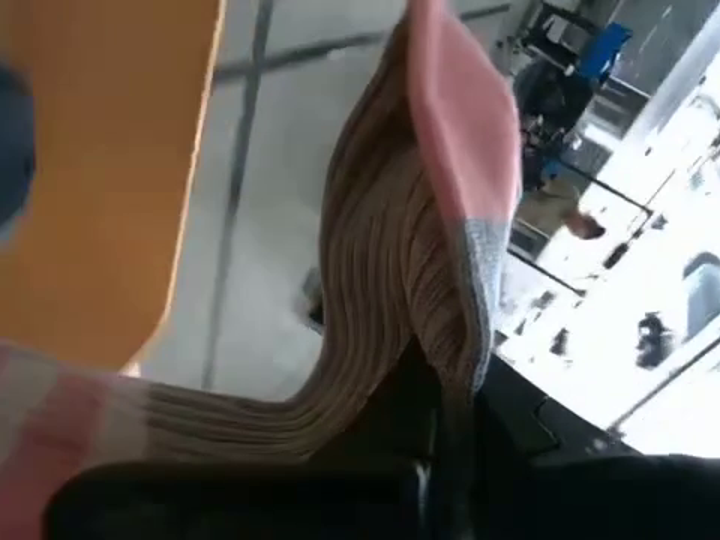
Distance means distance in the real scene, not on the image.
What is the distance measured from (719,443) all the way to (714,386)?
414mm

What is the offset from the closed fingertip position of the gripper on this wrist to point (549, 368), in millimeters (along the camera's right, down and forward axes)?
(1545, 790, 3771)

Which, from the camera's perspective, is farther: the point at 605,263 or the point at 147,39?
the point at 605,263

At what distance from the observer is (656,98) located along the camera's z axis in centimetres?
340.7

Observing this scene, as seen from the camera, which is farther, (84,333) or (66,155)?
(84,333)

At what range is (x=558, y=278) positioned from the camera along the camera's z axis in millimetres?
3756

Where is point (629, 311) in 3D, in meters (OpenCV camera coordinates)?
(2.077, 0.318, 3.571)

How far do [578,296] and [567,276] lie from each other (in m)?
0.176

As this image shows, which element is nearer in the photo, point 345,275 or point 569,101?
point 345,275

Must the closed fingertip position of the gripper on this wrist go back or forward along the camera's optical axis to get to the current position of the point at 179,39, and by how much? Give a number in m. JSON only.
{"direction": "forward", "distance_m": 0.059}

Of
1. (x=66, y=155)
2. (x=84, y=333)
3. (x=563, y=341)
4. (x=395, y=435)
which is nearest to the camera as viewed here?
(x=395, y=435)

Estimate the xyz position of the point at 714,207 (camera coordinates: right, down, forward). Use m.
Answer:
(2.563, -0.451, 3.280)

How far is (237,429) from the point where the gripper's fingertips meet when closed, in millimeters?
54

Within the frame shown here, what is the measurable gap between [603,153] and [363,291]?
4.049m

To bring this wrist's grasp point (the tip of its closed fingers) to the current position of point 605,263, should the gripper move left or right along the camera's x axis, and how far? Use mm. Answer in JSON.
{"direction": "right", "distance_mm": 1884}

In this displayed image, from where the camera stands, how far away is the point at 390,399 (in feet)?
0.242

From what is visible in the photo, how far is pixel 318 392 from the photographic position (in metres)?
0.118

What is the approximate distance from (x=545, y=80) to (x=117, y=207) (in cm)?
392.7

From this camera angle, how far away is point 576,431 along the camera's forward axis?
2.43 inches

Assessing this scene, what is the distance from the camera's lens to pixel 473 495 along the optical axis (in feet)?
0.260

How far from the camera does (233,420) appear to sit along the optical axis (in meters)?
0.120

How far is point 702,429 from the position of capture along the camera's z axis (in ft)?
10.823

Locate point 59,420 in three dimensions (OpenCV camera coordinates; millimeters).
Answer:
(-69, 35, 118)

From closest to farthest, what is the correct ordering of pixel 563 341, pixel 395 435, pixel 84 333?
1. pixel 395 435
2. pixel 84 333
3. pixel 563 341

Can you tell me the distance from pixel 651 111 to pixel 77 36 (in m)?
4.122

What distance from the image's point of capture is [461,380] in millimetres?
83

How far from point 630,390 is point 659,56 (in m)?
2.513
